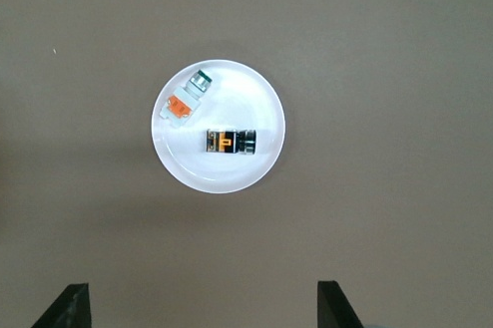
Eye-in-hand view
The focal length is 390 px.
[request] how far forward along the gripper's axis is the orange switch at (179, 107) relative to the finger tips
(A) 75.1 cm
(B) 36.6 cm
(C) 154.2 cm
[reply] B
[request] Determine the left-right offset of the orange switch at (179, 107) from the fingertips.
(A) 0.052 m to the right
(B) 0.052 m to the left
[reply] B
